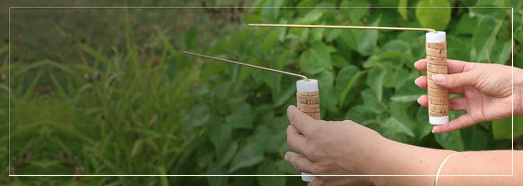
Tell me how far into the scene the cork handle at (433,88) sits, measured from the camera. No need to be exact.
roughly 1.2 m
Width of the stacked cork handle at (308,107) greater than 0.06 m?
no
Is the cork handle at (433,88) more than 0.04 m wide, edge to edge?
no
